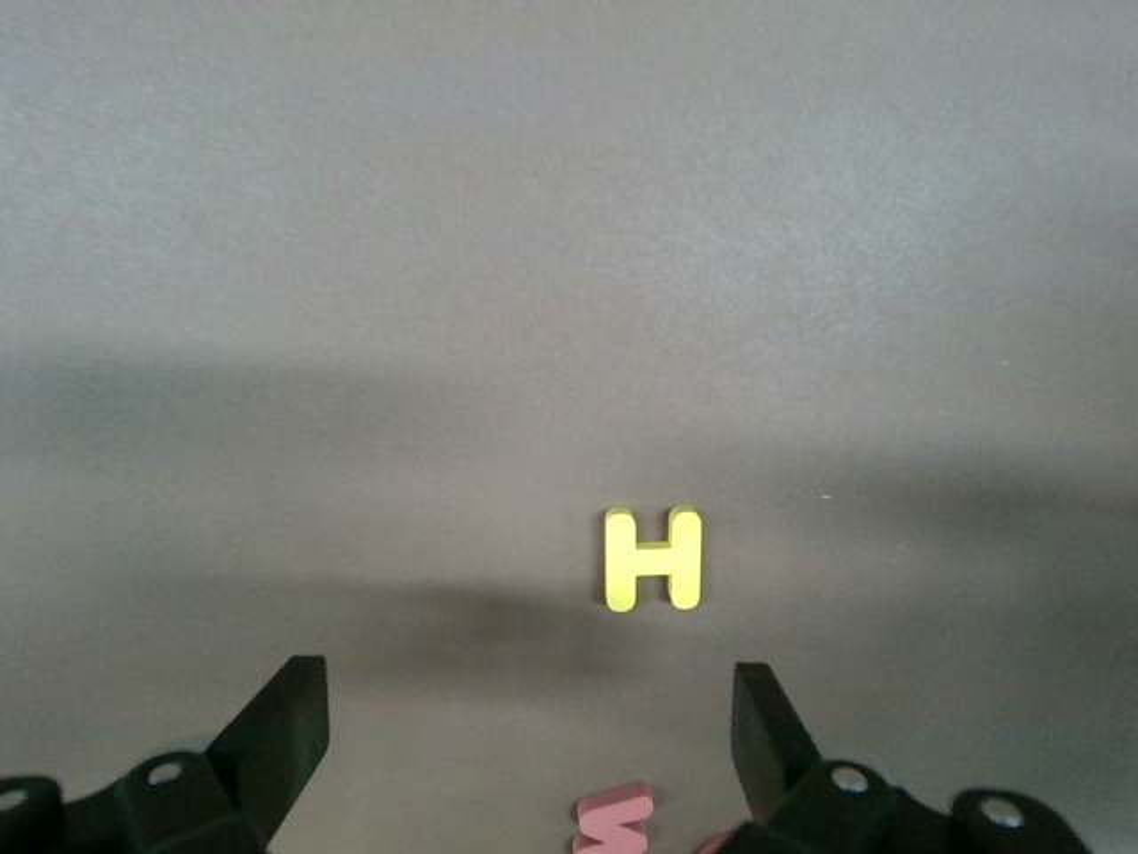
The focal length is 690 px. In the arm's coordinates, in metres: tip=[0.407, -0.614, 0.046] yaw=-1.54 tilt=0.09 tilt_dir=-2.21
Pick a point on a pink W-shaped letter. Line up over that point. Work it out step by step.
Pink W-shaped letter: pixel (610, 817)
Going straight down, the gripper lands at: (529, 605)
Error right in the picture ≈ 0.024 m
Error up in the picture ≈ -0.074 m
Picture right, in the arm's axes = (cos(yaw), sin(yaw)) = (cos(-1.54), sin(-1.54)) = (0.031, -1.000)
Picture up, in the arm's axes = (-sin(yaw), cos(yaw)) = (1.000, 0.031)
Move = error right * picture right + error up * picture up = 0.024 * (0.031, -1.000) + (-0.074) * (1.000, 0.031) = (-0.073, -0.026) m
Target = tip + move = (0.407, -0.614) + (-0.073, -0.026) = (0.334, -0.640) m
Length of the move = sqrt((-0.073)^2 + (-0.026)^2) = 0.077 m
Lined up already (within 0.02 m)? 0.077 >= 0.02, so no
